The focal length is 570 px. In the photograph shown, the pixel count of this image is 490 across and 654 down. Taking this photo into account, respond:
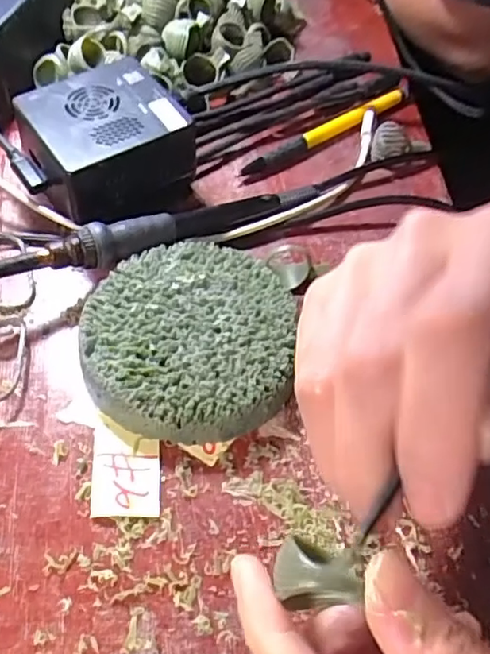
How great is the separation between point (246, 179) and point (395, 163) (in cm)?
8.9

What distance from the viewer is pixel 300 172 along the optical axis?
37.3cm

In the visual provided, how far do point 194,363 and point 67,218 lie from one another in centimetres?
12.3

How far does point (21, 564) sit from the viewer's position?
216 millimetres

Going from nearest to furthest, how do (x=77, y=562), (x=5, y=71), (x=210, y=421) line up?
(x=77, y=562) < (x=210, y=421) < (x=5, y=71)

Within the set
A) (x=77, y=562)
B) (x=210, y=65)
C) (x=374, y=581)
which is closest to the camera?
(x=374, y=581)

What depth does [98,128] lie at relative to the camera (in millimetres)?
309

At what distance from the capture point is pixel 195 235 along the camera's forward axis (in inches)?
12.53

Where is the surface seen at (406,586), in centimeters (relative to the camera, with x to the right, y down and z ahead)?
(3.7, 6.0, 13.1)

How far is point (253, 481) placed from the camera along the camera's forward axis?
24.8 cm

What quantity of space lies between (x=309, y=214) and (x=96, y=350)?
6.02 inches

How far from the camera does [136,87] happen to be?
1.075ft

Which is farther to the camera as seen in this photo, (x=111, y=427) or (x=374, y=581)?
(x=111, y=427)

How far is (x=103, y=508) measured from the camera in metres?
0.230

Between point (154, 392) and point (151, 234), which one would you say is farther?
point (151, 234)

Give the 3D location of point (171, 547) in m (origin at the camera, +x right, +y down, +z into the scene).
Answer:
(-0.030, 0.091, 0.227)

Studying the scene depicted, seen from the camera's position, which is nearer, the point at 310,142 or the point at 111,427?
the point at 111,427

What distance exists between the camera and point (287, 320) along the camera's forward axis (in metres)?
0.274

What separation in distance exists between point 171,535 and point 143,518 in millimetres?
14

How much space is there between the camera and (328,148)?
385mm

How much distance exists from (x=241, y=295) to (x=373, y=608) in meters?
0.174

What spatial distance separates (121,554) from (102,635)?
0.104 ft

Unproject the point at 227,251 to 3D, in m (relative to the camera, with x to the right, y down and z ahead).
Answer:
(-0.010, -0.037, 0.297)
